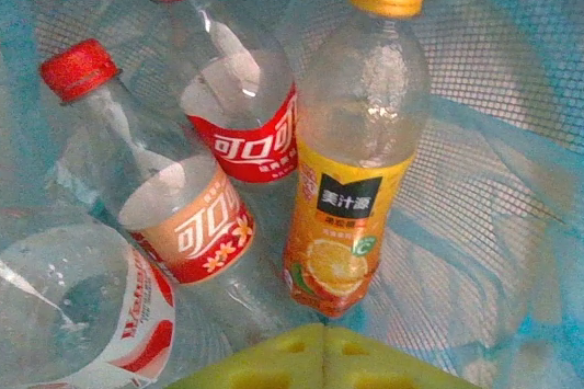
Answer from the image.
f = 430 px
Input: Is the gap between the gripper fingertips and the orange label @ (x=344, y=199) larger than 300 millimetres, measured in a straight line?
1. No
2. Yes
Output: 1
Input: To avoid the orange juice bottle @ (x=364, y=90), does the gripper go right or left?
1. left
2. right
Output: 1
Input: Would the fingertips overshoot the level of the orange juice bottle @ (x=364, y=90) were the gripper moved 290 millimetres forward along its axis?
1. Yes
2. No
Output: 1
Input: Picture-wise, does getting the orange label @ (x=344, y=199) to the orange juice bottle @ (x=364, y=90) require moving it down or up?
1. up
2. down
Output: 1
